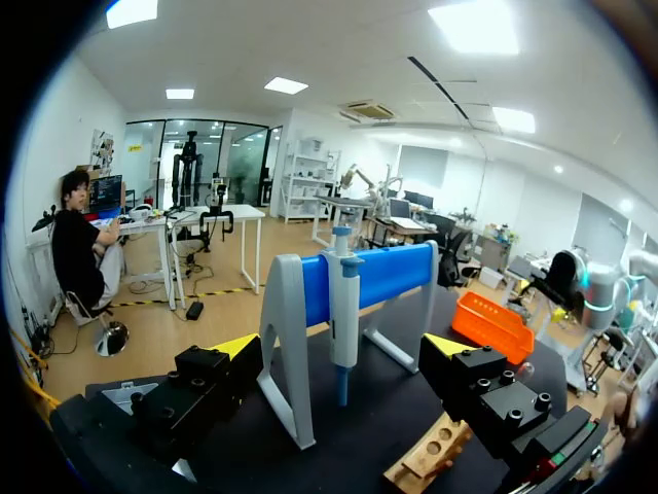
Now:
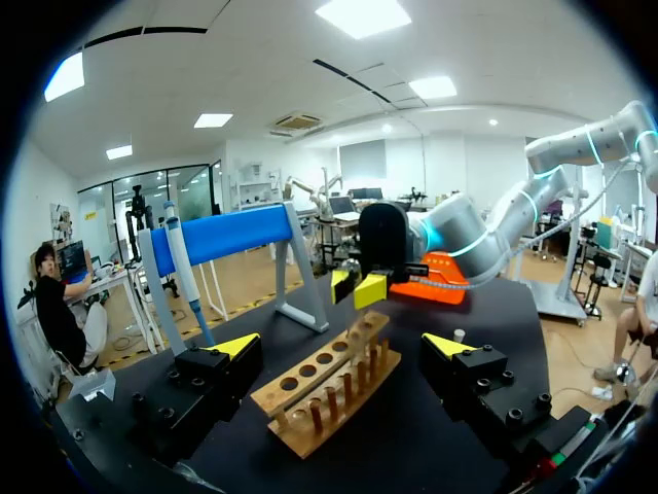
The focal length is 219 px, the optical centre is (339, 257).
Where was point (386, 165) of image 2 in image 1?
[443, 177]
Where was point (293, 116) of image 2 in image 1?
[368, 104]
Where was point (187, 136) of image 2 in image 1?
[254, 95]
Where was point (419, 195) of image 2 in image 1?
[470, 217]
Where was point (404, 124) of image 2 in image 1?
[474, 143]
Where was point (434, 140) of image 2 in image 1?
[497, 168]
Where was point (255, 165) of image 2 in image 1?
[317, 140]
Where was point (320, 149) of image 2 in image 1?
[383, 142]
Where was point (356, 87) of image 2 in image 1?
[440, 95]
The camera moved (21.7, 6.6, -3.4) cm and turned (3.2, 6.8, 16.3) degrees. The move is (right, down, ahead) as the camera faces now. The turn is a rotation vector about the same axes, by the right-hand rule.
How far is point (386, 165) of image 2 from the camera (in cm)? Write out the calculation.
Match in image 1: (443, 177)
Lens distortion: too large to triangulate
Depth ≈ 527.9 cm
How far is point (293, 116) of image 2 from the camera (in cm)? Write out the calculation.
Match in image 1: (368, 104)
Lens distortion: too large to triangulate
Depth ≈ 337.4 cm
